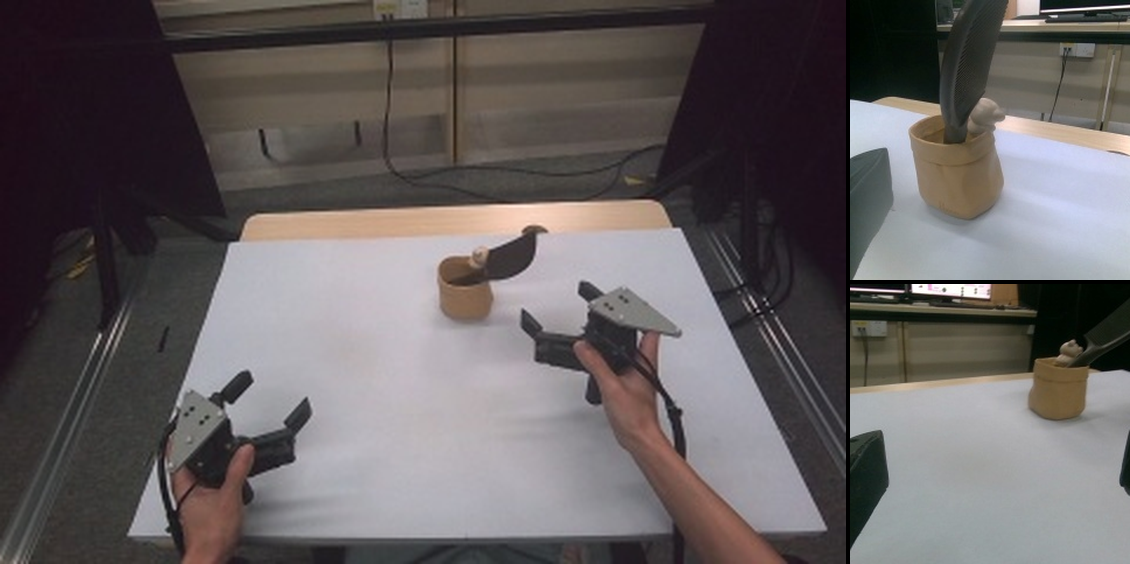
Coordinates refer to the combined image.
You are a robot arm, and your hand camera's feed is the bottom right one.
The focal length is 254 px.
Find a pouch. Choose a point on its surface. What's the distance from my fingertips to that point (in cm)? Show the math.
Where the fingertips would meet: pixel (1000, 440), depth ≈ 11.4 cm
Pouch: pixel (1058, 389), depth ≈ 34.5 cm
Forward = object depth - fingertip depth = 34.5 - 11.4 = 23.1 cm
Right of the fingertips ≈ 9.9 cm
Down from the fingertips ≈ -5.5 cm
Distance = sqrt(forward^2 + right^2 + down^2) = sqrt(23.1^2 + 9.9^2 + (-5.5)^2) = 25.7 cm
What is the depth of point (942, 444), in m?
0.292
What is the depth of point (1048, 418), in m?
0.367
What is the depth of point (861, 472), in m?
0.073
